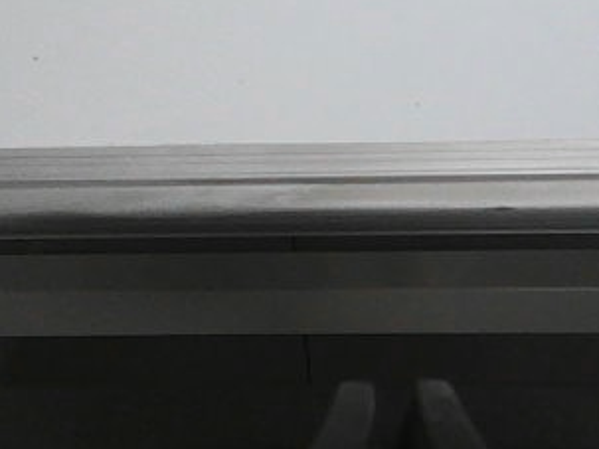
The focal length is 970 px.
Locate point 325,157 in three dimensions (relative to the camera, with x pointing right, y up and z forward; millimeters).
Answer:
(6, 17, 246)

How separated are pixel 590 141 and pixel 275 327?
0.101m

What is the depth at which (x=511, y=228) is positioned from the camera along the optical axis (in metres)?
0.236

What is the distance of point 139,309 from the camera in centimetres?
27.4

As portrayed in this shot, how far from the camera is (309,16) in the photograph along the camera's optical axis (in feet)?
0.824

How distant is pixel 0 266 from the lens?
0.264m

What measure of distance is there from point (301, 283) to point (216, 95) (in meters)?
0.054

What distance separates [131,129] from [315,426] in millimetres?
136

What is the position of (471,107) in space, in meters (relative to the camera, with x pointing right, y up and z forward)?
(0.043, 0.029, 0.241)

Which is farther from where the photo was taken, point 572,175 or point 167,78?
point 167,78

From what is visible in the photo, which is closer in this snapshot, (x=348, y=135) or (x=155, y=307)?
(x=348, y=135)

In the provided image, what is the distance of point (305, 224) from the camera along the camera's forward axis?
0.798 feet

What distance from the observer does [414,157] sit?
24.2 cm

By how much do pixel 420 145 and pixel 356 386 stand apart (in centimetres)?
13.7

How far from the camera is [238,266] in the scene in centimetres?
25.7

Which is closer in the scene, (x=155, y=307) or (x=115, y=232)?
(x=115, y=232)

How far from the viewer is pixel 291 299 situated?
26.5 centimetres

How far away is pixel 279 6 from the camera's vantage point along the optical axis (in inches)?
9.94

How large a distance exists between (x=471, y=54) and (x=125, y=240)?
0.100 meters

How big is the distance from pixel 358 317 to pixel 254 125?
61 millimetres

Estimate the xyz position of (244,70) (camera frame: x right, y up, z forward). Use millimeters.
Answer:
(-14, 40, 252)
